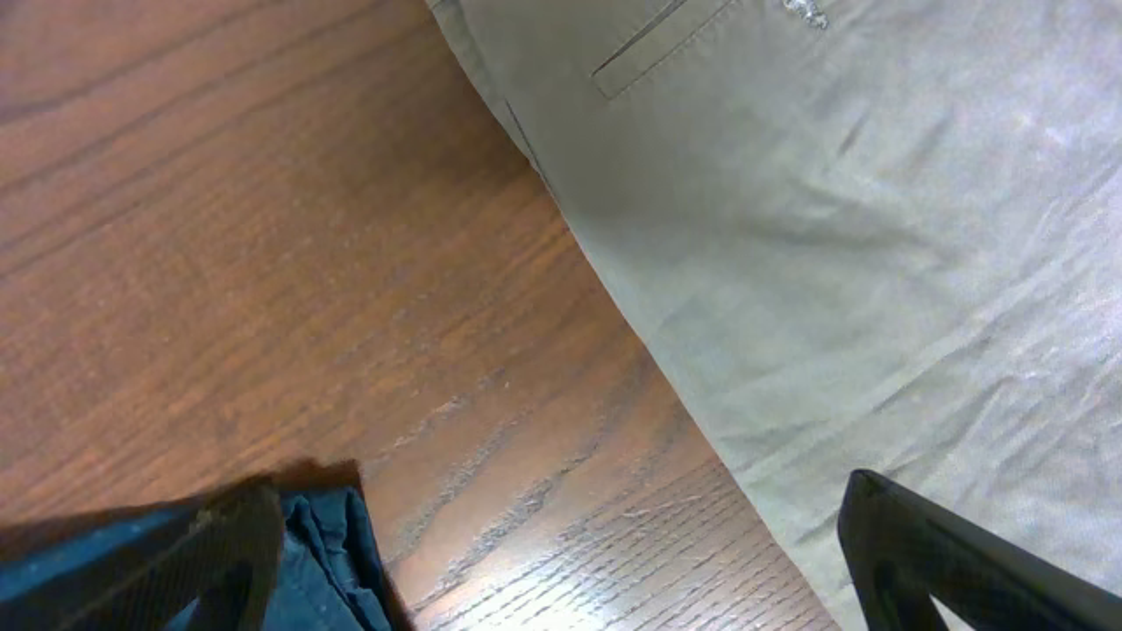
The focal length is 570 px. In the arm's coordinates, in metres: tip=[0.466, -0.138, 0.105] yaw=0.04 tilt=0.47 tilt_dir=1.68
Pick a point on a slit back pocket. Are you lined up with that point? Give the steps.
Slit back pocket: pixel (628, 62)
Going straight down, the gripper lands at: (567, 423)
Offset right in the picture: about 0.020 m
Offset up in the picture: about 0.123 m
Picture right, in the arm's axes = (cos(yaw), sin(yaw)) = (cos(0.04), sin(0.04)) = (0.999, 0.040)
Picture up, in the arm's axes = (-sin(yaw), cos(yaw)) = (-0.040, 0.999)
Move = offset right * picture right + offset up * picture up = 0.020 * (0.999, 0.040) + 0.123 * (-0.040, 0.999) = (0.015, 0.124) m
Goal = tip + move = (0.466, -0.138) + (0.015, 0.124) = (0.481, -0.014) m
Distance to move = sqrt(0.015^2 + 0.124^2) = 0.125 m
Lined up (within 0.02 m)? 0.125 >= 0.02, so no
